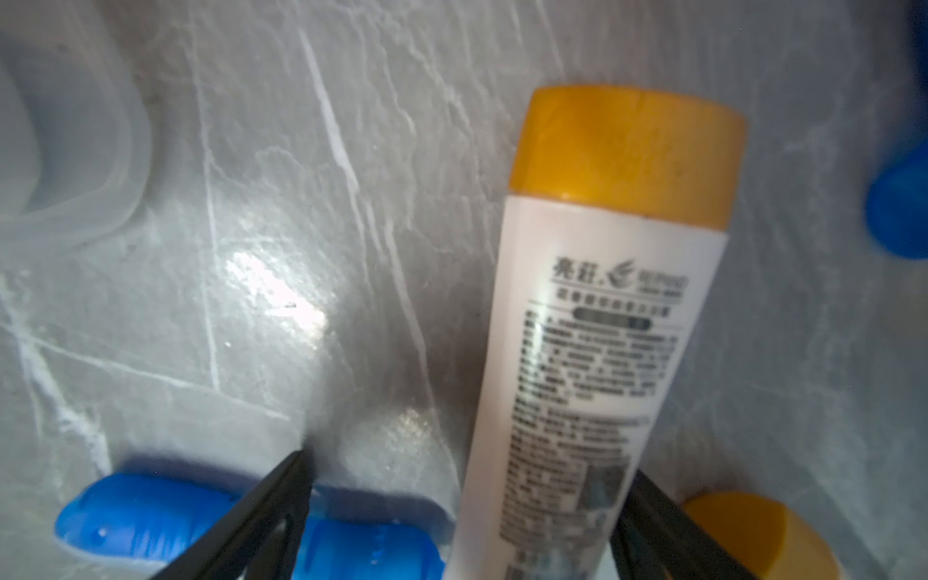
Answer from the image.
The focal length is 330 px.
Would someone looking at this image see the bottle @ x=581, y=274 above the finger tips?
yes
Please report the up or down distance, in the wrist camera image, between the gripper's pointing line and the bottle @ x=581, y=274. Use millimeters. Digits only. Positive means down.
-64
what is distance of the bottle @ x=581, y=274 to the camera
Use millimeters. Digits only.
56
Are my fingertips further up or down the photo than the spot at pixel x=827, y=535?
up
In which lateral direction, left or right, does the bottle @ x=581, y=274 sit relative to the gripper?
right
